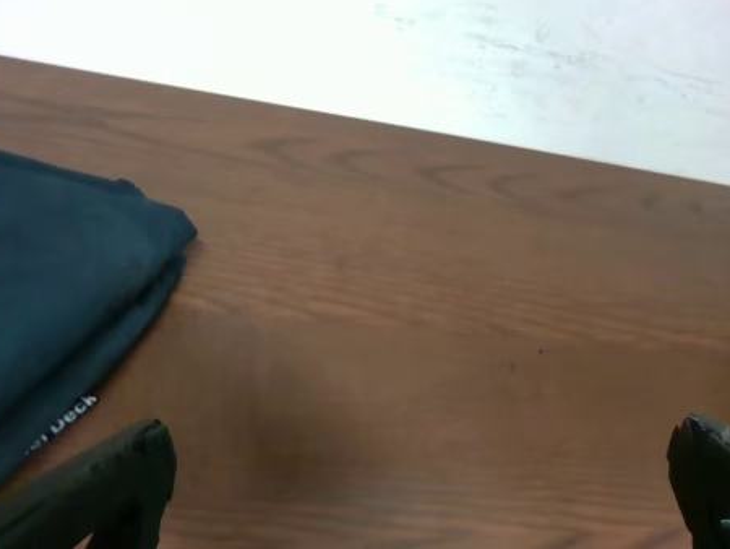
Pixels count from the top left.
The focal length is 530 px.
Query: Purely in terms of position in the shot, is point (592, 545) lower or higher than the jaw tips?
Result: lower
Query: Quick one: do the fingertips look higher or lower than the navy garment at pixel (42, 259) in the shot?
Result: lower
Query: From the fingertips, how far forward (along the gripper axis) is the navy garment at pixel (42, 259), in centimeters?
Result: 22.3
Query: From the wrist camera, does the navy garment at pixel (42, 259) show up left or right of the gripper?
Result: left
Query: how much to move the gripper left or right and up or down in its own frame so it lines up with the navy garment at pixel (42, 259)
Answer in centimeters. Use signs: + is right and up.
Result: (-24.0, -7.3)
